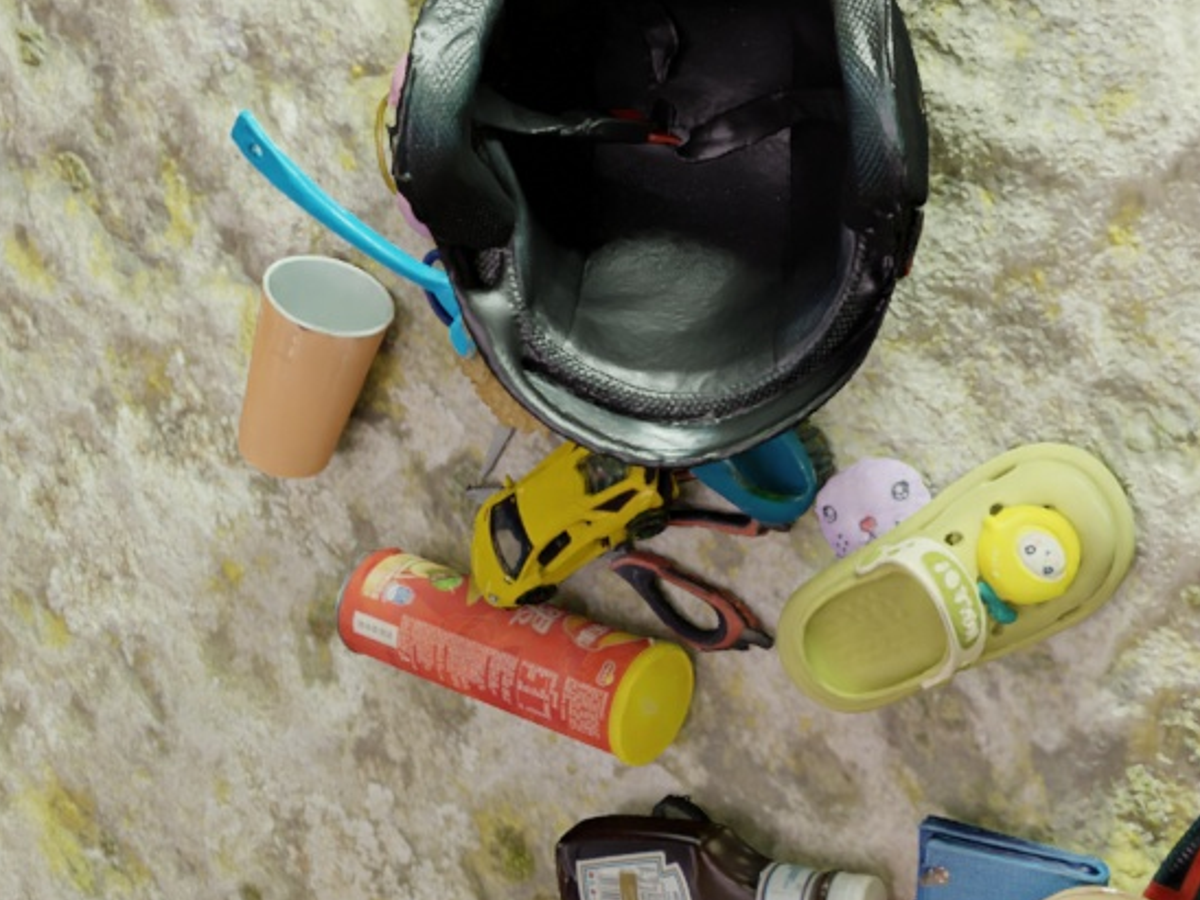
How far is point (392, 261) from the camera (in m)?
1.089
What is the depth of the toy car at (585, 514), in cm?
111.8
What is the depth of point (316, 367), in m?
1.177
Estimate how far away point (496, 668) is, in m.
1.135
